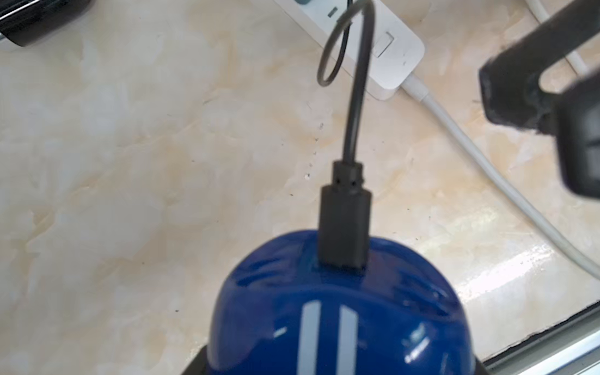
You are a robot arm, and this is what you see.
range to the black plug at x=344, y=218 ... 2.8 inches.
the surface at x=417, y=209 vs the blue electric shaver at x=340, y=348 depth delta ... 7.3 inches.
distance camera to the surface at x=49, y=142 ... 10.0 inches.
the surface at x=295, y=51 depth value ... 9.8 inches.
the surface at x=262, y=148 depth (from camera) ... 9.8 inches.
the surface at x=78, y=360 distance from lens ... 9.9 inches.
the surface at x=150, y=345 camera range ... 9.8 inches.
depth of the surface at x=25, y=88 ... 10.0 inches.
